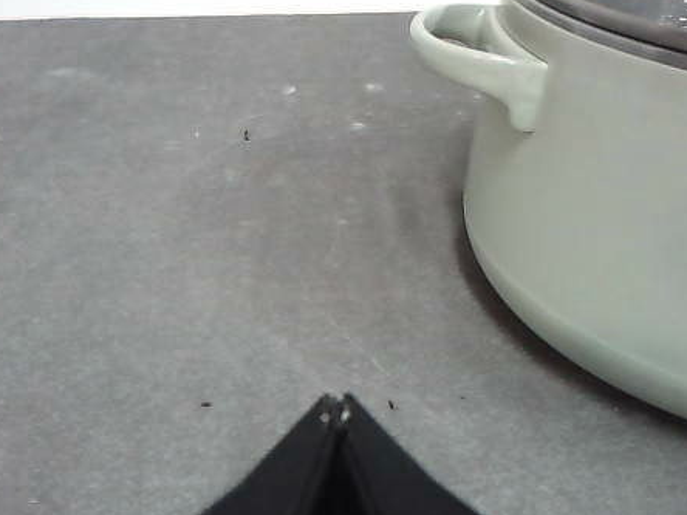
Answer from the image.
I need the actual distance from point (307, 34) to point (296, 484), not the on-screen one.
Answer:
Around 61.0cm
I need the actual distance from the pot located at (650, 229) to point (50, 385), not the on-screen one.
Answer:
Around 22.8cm
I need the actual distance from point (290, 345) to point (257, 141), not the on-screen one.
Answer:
Around 20.4cm
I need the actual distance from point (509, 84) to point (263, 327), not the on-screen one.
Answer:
Around 14.5cm
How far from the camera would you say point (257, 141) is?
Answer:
Around 46.4cm
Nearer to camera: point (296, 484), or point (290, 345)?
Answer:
Point (296, 484)
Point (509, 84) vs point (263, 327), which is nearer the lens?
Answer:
Point (509, 84)
